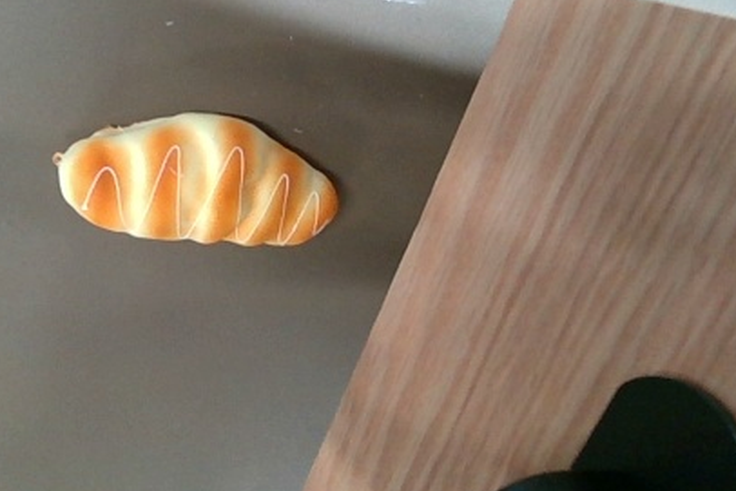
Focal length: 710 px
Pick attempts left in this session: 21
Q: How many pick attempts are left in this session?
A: 21 pick attempts
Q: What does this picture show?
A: A toy-like bread roll with white zigzag lines lies on a grey surface beside a wood-grained board, with a dark rounded shape in the bottom right corner.
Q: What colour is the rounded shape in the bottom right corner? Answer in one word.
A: Black
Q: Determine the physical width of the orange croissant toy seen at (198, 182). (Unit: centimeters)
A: about 6.0 cm
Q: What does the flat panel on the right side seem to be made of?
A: It seems to be made of wood or a wood-look material.
